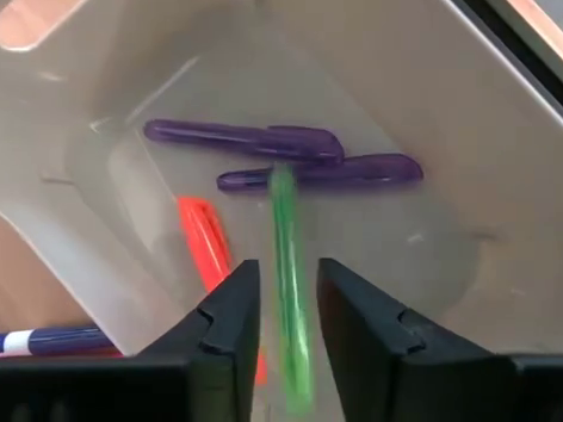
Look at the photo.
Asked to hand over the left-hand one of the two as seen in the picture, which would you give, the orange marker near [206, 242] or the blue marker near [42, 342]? the blue marker
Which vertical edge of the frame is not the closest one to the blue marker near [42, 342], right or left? right
